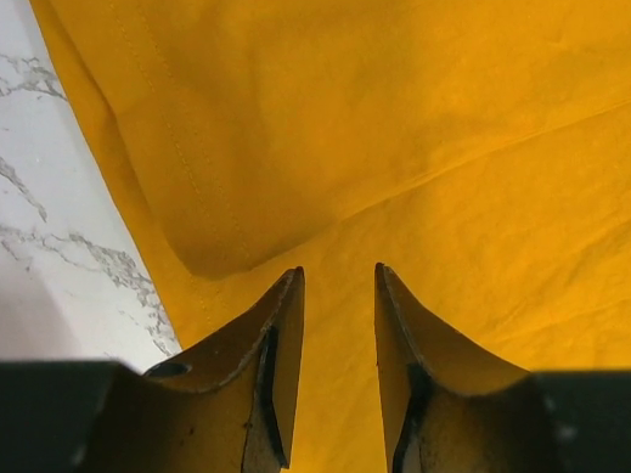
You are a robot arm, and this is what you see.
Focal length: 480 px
**Distance of the point at (x=123, y=72) from the lens?**
Around 5.8 inches.

**Distance of the point at (x=520, y=27) from the lens?**
Around 6.1 inches.

**Distance of the point at (x=593, y=88) from the lens?**
Around 6.6 inches.

**Distance of the point at (x=400, y=237) from the lens?**
Around 7.2 inches.

**Distance of the point at (x=336, y=234) from the lens?**
Around 7.0 inches.

**Distance of the point at (x=289, y=200) from the lens?**
Around 6.7 inches.

**Give me the range from the camera to the point at (x=394, y=238).**
Around 7.2 inches.

